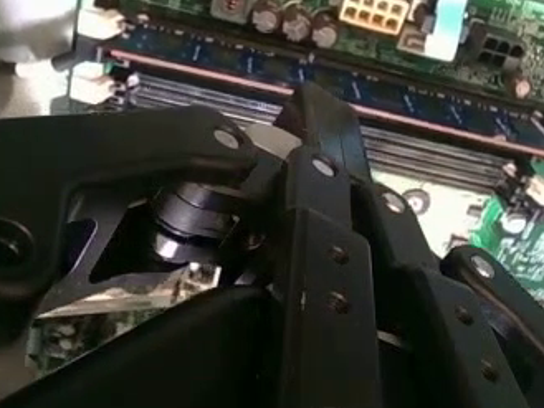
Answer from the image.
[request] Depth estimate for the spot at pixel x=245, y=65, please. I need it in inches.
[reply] Estimated at 7.1 in.
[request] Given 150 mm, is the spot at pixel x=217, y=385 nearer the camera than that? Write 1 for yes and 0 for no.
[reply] 1
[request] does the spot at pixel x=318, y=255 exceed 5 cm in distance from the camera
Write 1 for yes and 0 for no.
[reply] 1
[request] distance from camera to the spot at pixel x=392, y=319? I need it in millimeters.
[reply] About 98 mm.
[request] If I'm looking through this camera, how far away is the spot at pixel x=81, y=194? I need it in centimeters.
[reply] The spot at pixel x=81, y=194 sits about 8.6 cm away.
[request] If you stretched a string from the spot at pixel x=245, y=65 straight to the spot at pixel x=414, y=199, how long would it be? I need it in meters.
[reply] roughly 0.087 m
